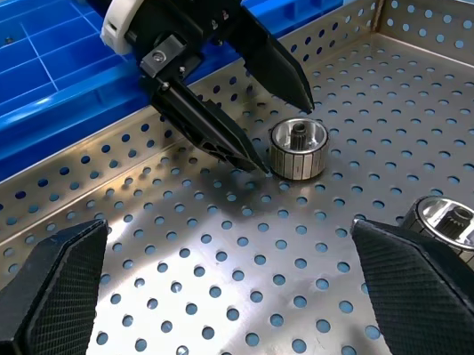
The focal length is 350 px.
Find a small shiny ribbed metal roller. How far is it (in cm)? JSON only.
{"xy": [298, 139], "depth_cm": 20.7}
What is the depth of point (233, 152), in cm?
19.3
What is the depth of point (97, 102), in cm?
23.3
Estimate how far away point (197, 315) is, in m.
0.176
